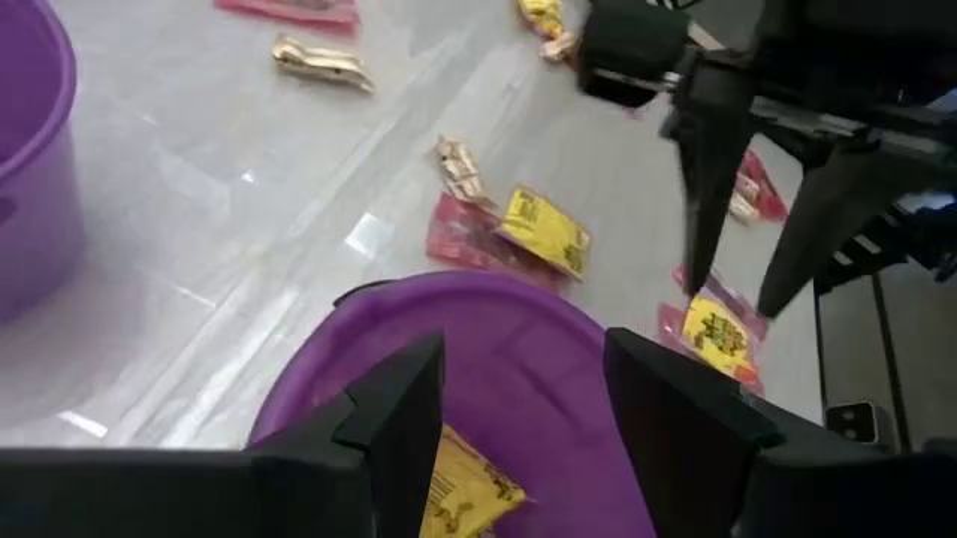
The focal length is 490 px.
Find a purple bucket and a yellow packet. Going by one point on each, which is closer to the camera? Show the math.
Purple bucket: pixel (527, 404), depth ≈ 24.3 cm
Yellow packet: pixel (536, 226), depth ≈ 39.5 cm
Depths: 24.3 < 39.5
Answer: purple bucket
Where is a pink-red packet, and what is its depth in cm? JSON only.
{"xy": [464, 244], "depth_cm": 36.6}
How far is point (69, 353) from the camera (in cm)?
23.3
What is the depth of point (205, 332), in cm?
26.4
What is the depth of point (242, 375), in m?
0.263
